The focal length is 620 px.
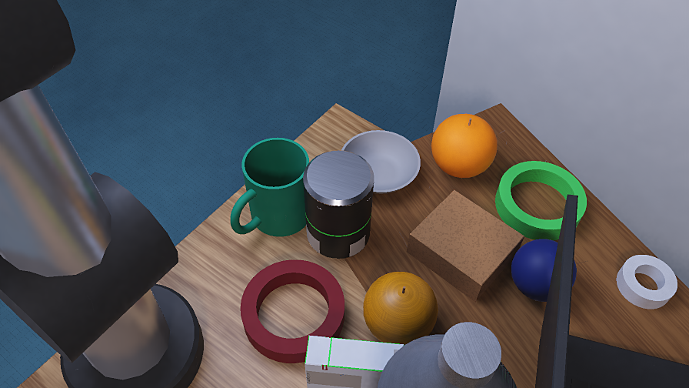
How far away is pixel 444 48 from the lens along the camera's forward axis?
238.2 cm

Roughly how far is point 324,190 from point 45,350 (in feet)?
4.347

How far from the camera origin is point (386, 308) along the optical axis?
1.953ft

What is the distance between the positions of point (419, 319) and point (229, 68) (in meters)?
1.874

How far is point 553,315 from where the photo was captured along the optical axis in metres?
0.465

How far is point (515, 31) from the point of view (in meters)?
1.020

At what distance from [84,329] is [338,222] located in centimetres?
27.4

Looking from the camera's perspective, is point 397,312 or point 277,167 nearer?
point 397,312

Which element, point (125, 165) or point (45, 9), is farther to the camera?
point (125, 165)

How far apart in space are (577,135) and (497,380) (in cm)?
83.3

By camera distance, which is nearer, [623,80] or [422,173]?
[422,173]

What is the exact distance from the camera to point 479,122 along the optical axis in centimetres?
73.7

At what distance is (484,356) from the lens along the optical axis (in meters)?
0.309

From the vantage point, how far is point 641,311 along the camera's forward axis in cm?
66.8

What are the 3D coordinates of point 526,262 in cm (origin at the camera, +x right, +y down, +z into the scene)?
(18.9, 7.1, 63.9)

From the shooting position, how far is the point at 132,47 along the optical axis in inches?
93.13

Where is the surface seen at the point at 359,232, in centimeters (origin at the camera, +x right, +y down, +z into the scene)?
(1.6, 4.1, 67.0)
